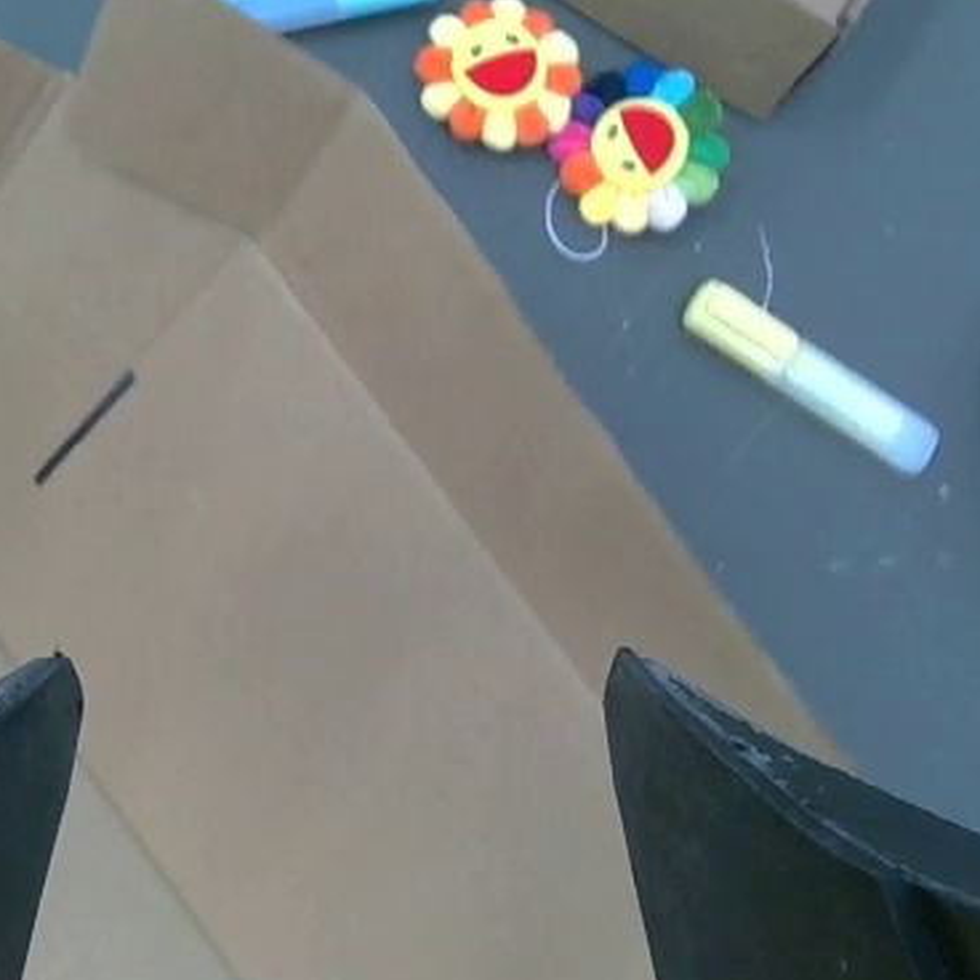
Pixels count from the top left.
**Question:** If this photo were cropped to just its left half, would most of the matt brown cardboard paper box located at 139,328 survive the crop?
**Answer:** yes

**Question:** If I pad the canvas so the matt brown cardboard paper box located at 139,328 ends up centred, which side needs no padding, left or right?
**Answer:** right

